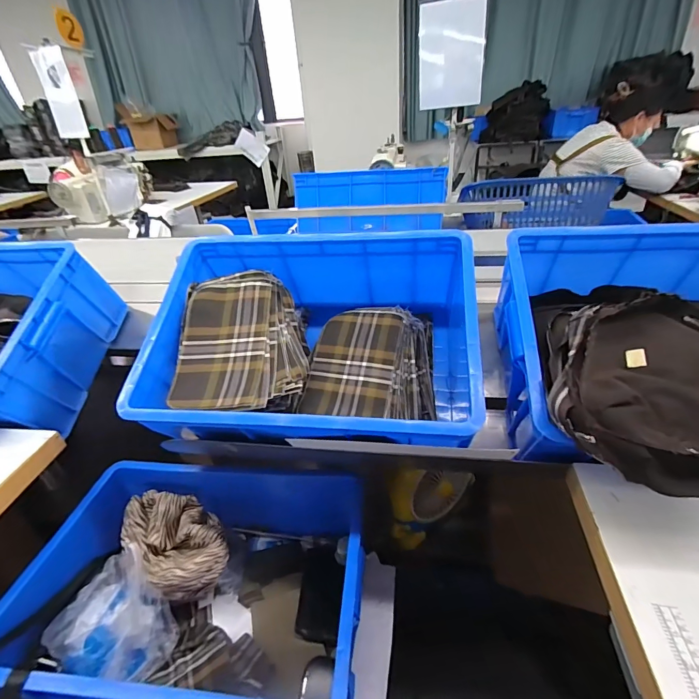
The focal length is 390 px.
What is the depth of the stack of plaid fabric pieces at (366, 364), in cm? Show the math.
Endpoints: (297, 410), (435, 410)
True span ≈ 26.3 cm
Apparent span = 435 − 297 = 138 px
Distance = focal length × true span ÷ apparent span = 390 × 26.3 ÷ 138 = 74.3 cm
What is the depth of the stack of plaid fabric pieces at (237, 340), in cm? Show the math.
Endpoints: (178, 348), (308, 348)
True span ≈ 23.4 cm
Apparent span = 308 − 178 = 130 px
Distance = focal length × true span ÷ apparent span = 390 × 23.4 ÷ 130 = 70.2 cm
